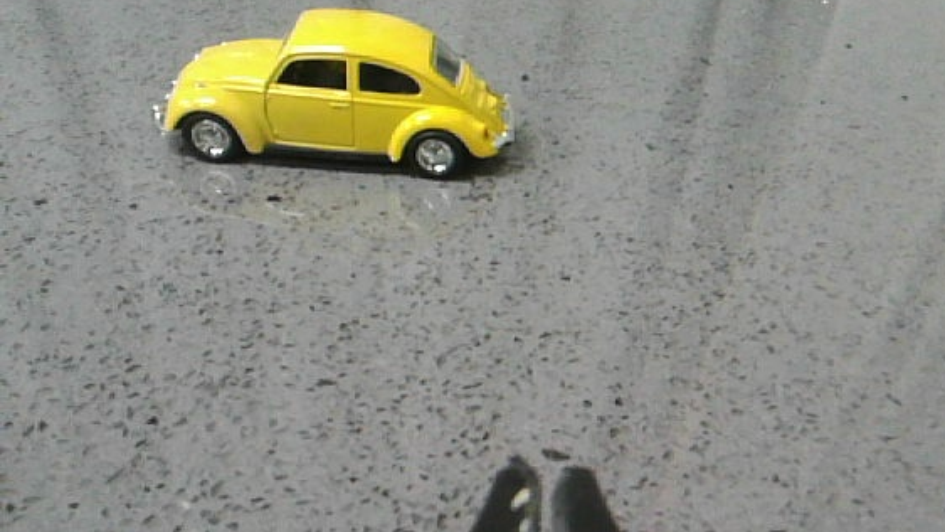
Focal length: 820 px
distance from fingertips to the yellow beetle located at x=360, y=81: 176 mm
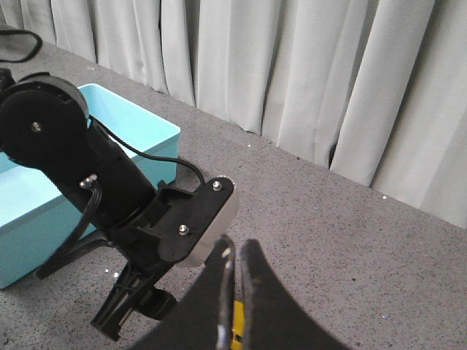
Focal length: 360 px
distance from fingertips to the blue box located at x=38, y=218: 384 mm
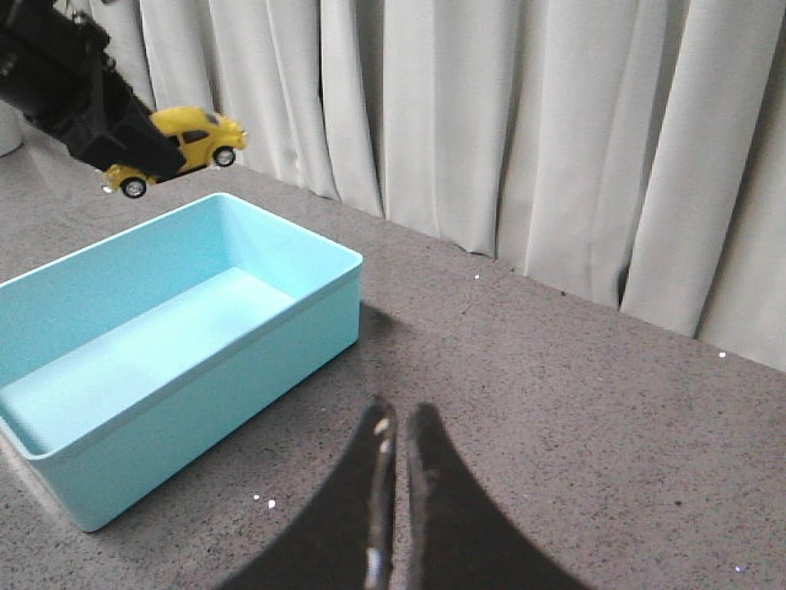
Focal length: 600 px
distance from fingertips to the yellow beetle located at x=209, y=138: 386 mm
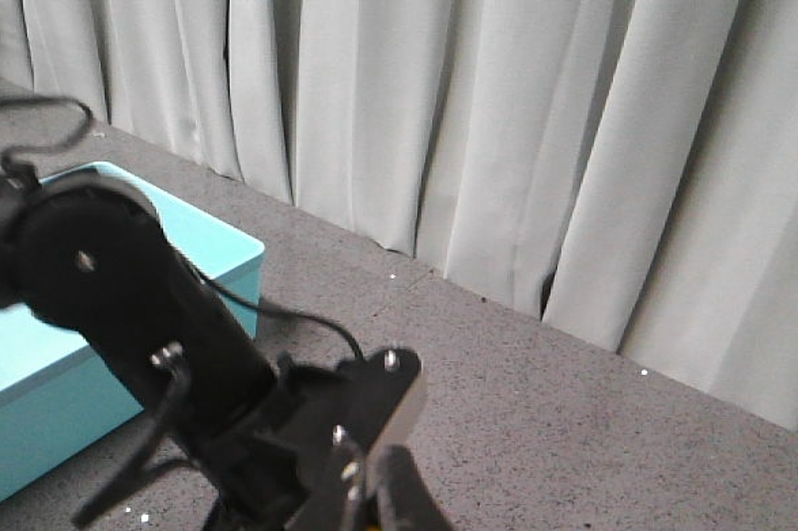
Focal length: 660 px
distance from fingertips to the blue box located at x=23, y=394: 384 mm
